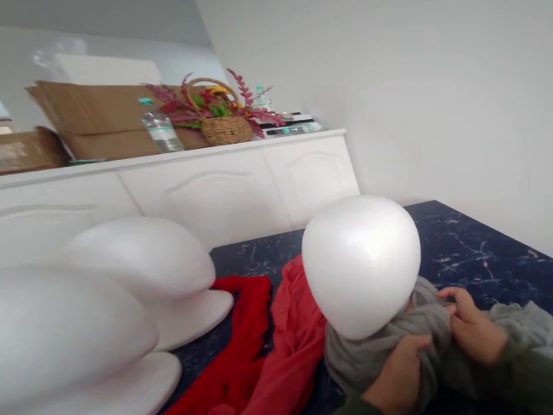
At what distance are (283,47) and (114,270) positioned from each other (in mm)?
1825

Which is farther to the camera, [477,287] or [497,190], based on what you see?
[497,190]

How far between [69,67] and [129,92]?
0.168 metres

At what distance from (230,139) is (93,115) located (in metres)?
0.342

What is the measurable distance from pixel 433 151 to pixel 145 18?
2.213 meters

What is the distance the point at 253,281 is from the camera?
707mm

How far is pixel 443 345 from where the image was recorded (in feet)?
0.942

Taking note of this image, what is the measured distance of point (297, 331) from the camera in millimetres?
472

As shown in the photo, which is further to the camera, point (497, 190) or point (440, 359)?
point (497, 190)

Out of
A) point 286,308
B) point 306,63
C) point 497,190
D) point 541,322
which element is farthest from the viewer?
point 306,63

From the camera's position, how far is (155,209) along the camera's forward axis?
102.1 centimetres

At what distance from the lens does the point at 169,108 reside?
0.995 meters

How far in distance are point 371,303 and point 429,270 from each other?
295 mm

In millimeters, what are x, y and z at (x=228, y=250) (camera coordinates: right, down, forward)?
(-137, 181, 1034)

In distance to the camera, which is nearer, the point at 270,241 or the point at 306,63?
the point at 270,241

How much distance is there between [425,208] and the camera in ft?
2.822

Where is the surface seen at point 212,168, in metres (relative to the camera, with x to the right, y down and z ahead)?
(-0.202, -0.179, 1.040)

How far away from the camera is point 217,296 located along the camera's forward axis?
66.6 centimetres

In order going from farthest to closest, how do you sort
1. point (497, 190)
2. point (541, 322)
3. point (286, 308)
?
point (497, 190) → point (286, 308) → point (541, 322)

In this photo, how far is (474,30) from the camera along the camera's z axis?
1.340 metres

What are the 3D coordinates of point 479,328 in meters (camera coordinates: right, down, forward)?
(0.222, 0.188, 0.268)

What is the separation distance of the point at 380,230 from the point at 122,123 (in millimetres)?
928

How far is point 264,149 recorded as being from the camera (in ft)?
3.553
